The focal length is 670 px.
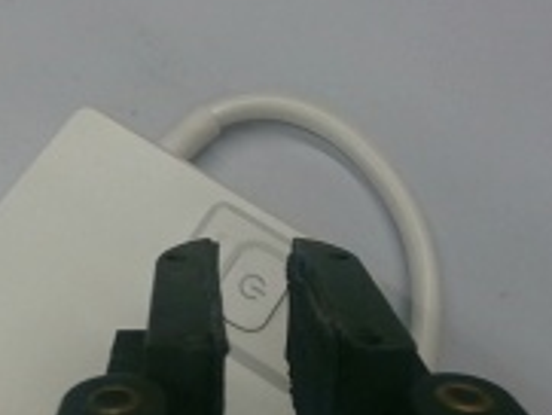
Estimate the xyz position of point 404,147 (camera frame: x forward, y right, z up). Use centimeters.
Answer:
(19.3, 3.5, 1.6)

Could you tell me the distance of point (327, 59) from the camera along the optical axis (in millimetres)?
203

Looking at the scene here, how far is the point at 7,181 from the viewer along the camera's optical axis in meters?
0.177

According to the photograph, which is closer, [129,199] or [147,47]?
[129,199]

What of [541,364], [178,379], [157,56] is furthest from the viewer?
[157,56]

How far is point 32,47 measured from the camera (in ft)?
0.640

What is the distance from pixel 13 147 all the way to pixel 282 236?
0.084 meters

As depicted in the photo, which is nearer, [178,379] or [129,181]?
[178,379]

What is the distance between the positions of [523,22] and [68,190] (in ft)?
0.481

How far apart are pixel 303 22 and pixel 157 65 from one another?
0.047 metres

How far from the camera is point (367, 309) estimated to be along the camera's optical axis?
83mm

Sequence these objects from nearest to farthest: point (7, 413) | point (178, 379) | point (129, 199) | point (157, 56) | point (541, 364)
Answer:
point (178, 379), point (7, 413), point (129, 199), point (541, 364), point (157, 56)

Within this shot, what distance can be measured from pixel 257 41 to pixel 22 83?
0.232ft

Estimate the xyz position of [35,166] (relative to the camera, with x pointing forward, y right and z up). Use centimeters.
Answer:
(15.4, -5.8, 1.0)

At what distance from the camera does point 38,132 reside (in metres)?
0.184

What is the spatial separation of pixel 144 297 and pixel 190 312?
65mm

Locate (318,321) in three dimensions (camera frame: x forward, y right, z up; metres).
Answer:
(0.084, 0.005, -0.014)

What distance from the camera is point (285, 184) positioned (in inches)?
7.28

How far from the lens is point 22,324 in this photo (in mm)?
138

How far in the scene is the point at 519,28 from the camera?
214mm

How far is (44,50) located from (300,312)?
5.50 inches

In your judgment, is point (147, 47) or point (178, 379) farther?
point (147, 47)

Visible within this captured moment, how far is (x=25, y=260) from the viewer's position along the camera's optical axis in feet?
0.472
